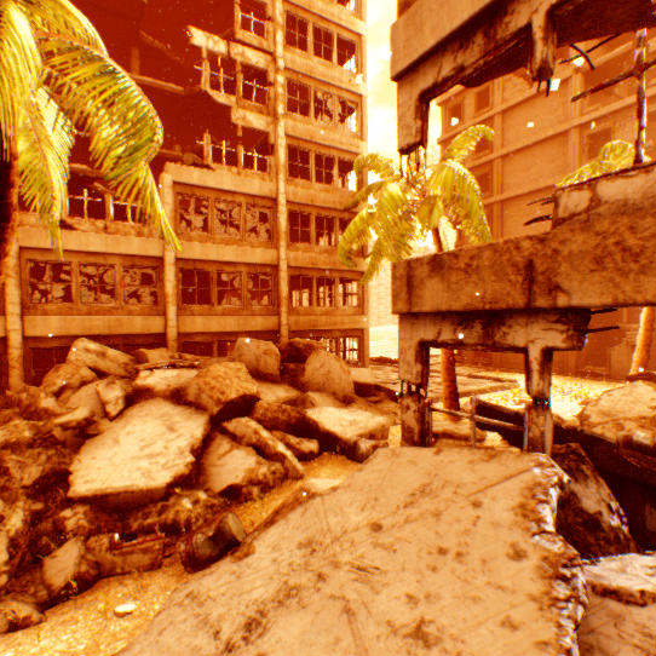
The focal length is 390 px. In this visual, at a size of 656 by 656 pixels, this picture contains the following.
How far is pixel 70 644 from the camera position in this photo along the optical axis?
4.28 metres

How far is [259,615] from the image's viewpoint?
238 cm

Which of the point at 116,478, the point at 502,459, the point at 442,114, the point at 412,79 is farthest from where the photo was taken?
the point at 442,114

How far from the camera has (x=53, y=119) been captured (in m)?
6.10

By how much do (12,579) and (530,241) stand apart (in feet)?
26.1

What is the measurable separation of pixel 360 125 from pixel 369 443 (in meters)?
17.8

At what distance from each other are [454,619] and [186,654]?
1.58 m

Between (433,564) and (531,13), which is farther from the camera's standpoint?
(531,13)

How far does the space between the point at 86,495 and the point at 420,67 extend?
343 inches

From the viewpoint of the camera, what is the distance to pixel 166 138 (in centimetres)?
2479

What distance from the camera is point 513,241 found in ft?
12.4

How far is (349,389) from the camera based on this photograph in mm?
12682

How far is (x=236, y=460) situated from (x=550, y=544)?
6905mm

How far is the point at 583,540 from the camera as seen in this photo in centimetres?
383

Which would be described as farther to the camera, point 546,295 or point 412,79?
point 412,79

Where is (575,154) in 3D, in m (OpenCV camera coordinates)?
(15.00, -10.54, 24.68)

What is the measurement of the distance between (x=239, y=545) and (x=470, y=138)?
16.3 m

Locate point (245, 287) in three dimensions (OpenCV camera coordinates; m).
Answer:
(-3.70, -1.78, 17.04)

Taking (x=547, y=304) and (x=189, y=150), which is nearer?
(x=547, y=304)

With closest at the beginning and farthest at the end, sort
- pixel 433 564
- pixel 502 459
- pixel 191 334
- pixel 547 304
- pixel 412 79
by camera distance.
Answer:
pixel 433 564
pixel 502 459
pixel 547 304
pixel 412 79
pixel 191 334

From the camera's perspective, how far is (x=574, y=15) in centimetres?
456

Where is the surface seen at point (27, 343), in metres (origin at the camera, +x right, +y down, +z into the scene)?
(-10.24, 0.52, 12.67)

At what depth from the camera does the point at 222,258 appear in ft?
53.6
